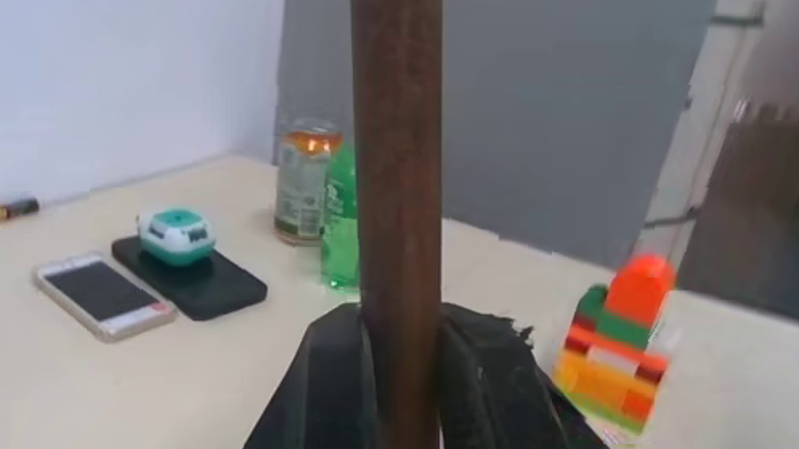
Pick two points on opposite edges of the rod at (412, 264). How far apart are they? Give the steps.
Real size ≈ 1.1 cm
Edges: (361, 264), (440, 264)
Size in pixels = 440 − 361 = 79 px
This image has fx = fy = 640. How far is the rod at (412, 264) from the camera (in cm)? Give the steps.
Depth = focal length × real size / size in pixels = 640 × 1.1 / 79 = 8.9 cm
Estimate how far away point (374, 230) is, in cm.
9.0
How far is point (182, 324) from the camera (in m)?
0.48
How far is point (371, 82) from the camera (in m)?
0.09
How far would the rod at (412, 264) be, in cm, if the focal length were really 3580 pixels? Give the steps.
Depth = focal length × real size / size in pixels = 3580 × 1.1 / 79 = 49.8 cm
